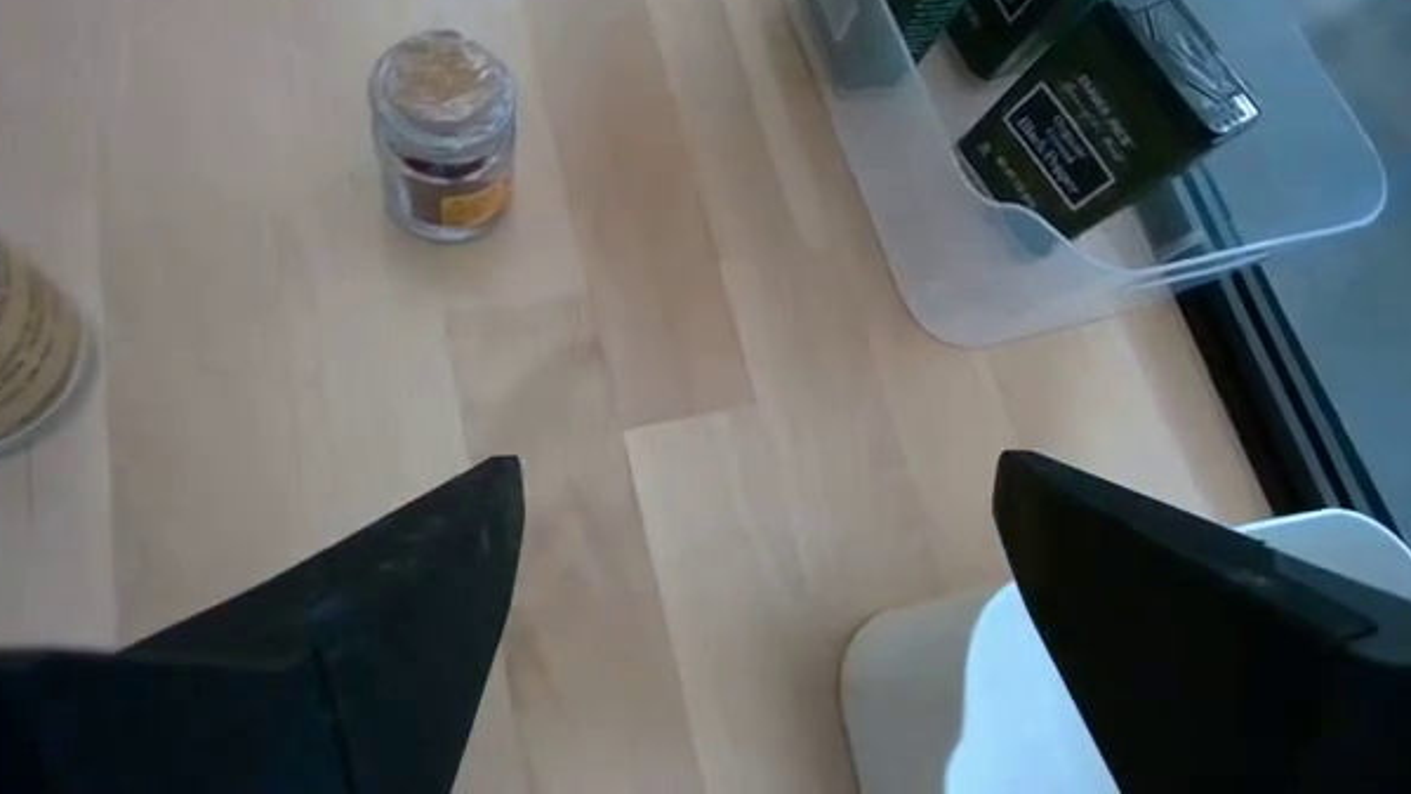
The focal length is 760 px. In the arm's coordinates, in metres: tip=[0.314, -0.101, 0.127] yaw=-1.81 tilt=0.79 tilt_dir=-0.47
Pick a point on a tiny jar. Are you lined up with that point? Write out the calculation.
Tiny jar: pixel (441, 88)
Spot straight below the gripper: (615, 599)
Offset right in the picture ≈ -0.062 m
Offset up in the picture ≈ 0.122 m
Picture right, in the arm's axes = (cos(yaw), sin(yaw)) = (cos(-1.81), sin(-1.81)) = (-0.237, -0.972)
Picture up, in the arm's axes = (-sin(yaw), cos(yaw)) = (0.972, -0.237)
Move = offset right · picture right + offset up · picture up = -0.062 · (-0.237, -0.972) + 0.122 · (0.972, -0.237) = (0.133, 0.031) m
New position = tip + move = (0.314, -0.101) + (0.133, 0.031) = (0.447, -0.070) m
Length of the move = √(0.133² + 0.031²) = 0.137 m
Lined up (within 0.02 m)? 0.137 ≥ 0.02, so no
